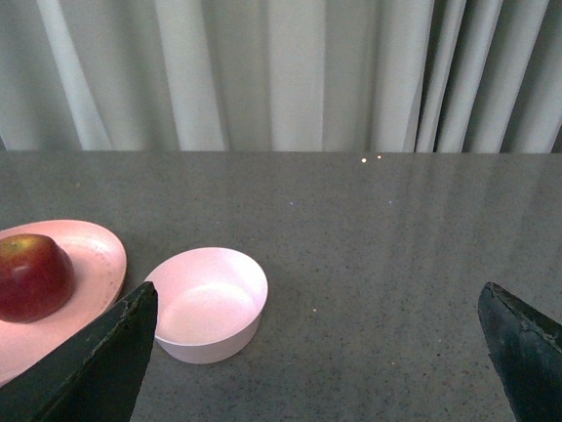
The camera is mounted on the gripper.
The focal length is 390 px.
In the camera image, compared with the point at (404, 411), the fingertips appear higher.
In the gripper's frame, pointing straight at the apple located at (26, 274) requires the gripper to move down.
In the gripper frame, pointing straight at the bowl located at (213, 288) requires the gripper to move down.
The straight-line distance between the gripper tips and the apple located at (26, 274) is 37 centimeters.
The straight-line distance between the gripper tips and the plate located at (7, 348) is 39 centimeters.
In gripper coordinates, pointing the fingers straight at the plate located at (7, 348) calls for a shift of 27 centimeters to the left and 23 centimeters down.
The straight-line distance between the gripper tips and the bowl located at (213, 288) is 35 centimeters.
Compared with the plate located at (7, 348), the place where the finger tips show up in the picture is higher.
